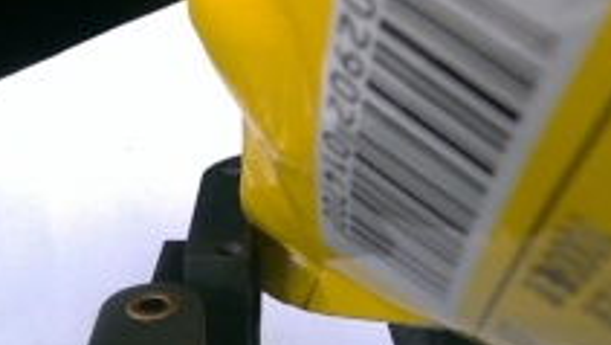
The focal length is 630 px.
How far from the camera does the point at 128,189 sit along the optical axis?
29.7 cm

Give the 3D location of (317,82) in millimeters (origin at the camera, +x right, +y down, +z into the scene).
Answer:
(1, -9, 61)

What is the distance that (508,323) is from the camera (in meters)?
0.06

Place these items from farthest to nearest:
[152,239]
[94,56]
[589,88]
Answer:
[94,56]
[152,239]
[589,88]

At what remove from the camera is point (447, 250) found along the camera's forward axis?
0.203 ft

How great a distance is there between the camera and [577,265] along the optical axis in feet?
0.18

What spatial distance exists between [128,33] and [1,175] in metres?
0.12

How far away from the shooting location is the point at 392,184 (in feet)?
0.20

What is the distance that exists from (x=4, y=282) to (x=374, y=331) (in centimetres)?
16.9

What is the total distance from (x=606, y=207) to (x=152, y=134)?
29.0 cm

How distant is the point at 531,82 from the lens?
4.8cm

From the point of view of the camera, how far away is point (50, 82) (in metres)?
0.37

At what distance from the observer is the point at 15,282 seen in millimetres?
275

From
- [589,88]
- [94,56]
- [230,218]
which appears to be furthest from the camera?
[94,56]

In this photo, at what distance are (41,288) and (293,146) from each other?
23.8cm

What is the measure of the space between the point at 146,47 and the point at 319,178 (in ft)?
1.08

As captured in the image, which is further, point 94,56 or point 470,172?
point 94,56

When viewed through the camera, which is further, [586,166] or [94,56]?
[94,56]

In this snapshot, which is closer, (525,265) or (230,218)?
(525,265)

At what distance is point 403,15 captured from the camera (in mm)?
51

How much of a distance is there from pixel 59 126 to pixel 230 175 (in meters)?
0.27

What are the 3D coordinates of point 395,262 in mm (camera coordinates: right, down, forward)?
(10, 10, 68)

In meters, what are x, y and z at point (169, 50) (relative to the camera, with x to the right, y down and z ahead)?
(-0.080, -0.071, 0.366)
